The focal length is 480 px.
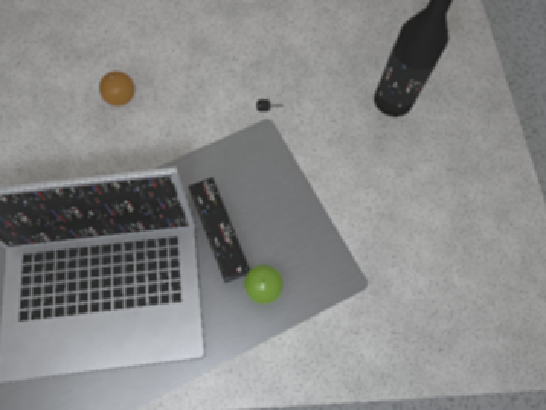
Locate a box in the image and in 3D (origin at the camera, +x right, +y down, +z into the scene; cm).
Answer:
(218, 230), at (-9.0, 4.2, 80.0)

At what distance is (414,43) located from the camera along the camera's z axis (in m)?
0.745

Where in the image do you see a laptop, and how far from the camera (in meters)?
[92,272], 0.794 meters

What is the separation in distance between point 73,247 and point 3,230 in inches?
4.47

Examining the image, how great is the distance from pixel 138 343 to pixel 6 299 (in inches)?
9.13

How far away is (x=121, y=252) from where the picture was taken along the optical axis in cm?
80.8

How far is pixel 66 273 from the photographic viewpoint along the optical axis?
0.793m

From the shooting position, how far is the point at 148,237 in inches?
32.23

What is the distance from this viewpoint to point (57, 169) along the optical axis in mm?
869

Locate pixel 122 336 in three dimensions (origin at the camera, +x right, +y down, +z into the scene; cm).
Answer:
(-23.8, 20.7, 76.2)

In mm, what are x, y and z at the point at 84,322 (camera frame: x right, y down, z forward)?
(-302, 187, 767)

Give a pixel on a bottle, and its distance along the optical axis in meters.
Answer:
(417, 51), 0.750 meters

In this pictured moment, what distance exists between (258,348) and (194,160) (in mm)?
348

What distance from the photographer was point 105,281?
790 millimetres

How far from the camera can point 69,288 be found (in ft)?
2.570

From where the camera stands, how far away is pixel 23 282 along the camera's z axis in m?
0.784
